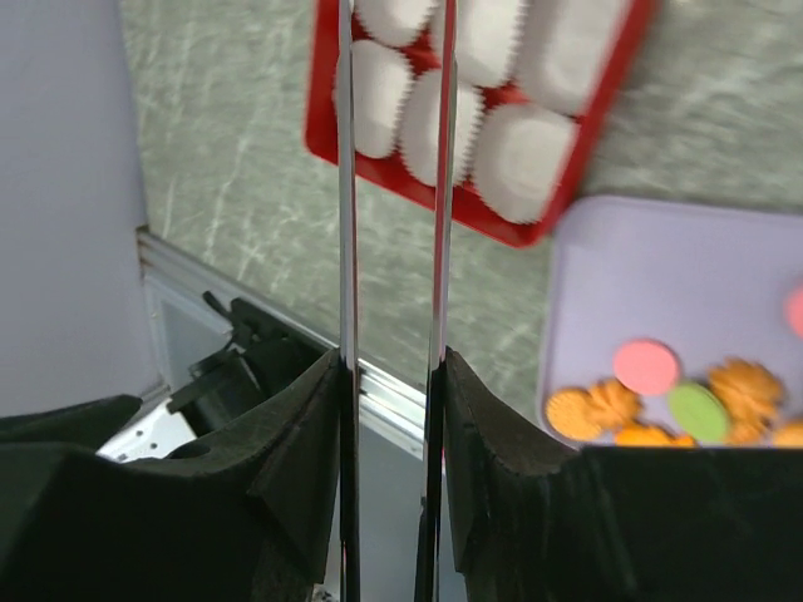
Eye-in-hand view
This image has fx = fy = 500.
direction to move the red box at pixel (385,172) to reach the pink cookie at pixel (645,364), left or right: right
Horizontal move in the image needed to bring the red box at pixel (385,172) to the orange cookie at pixel (567,406): right.
Side of the gripper the lilac tray at pixel (695,279) is on (as seen in the image): right
Along the image's vertical axis, the red box at pixel (385,172) is displaced from the pink cookie at pixel (645,364) in this direction: up.
Vertical direction in the photo, the orange cookie at pixel (567,406) to the red box at pixel (385,172): up.
The lilac tray at pixel (695,279) is the target; the vertical direction the red box at pixel (385,172) needs to travel in the image is down.
